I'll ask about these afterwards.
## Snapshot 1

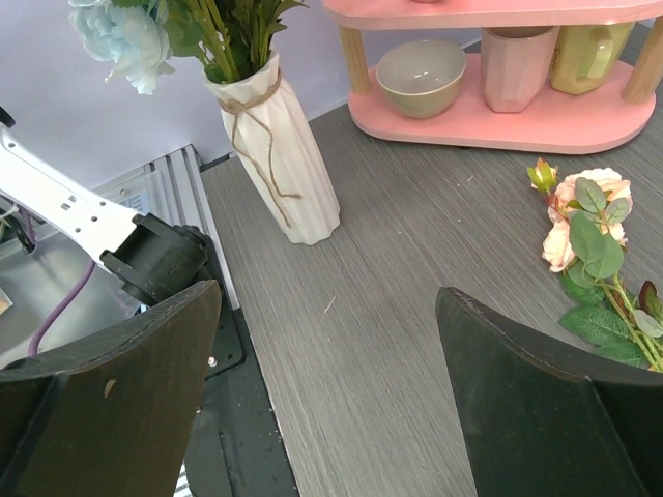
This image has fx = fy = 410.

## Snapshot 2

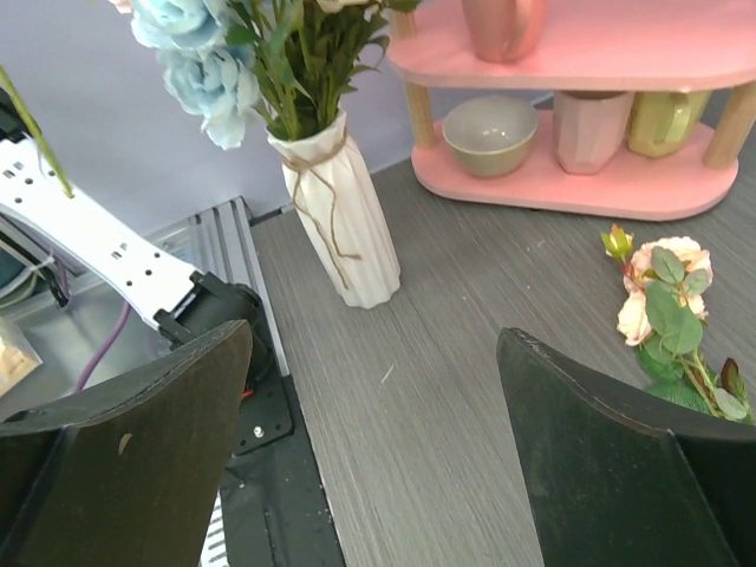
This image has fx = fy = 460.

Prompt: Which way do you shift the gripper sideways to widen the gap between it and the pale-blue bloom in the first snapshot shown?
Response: right

